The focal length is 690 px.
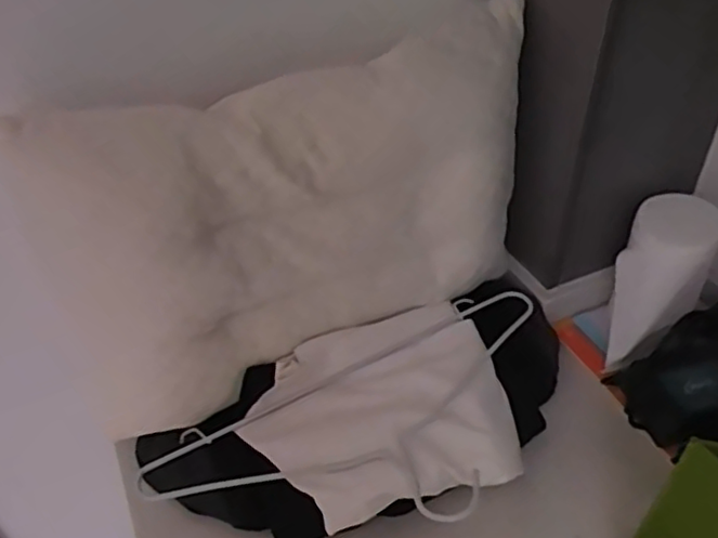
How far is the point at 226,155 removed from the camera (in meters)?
0.553

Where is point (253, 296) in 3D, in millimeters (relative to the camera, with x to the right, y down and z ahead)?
(-100, 26, 653)

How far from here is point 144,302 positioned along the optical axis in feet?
1.989

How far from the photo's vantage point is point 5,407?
2.600ft

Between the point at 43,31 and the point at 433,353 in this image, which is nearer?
the point at 43,31

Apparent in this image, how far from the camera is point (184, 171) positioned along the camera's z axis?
55.4 centimetres

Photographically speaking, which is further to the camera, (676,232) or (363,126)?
(676,232)

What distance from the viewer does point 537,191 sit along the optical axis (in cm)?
74.5

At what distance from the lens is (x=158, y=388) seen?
2.139 ft

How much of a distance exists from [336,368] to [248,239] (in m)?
0.179

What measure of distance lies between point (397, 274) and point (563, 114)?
0.230 m

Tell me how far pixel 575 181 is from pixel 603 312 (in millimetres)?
192

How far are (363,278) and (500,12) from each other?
29.5 centimetres

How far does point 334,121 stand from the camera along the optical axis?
0.586m

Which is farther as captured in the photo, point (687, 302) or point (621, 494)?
point (687, 302)

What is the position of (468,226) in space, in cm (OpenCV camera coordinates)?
(11.4, -4.4, 71.9)

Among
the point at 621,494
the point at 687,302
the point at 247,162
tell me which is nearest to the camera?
the point at 247,162

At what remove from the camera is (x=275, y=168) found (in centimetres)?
58.1

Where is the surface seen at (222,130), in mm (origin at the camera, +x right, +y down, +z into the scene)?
(-109, -111, 545)

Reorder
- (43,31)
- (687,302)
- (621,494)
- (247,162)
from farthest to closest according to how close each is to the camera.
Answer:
(687,302)
(621,494)
(247,162)
(43,31)

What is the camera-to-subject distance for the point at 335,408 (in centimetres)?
66.0

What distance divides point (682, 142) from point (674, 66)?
0.118 meters

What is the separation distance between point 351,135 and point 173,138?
152 mm
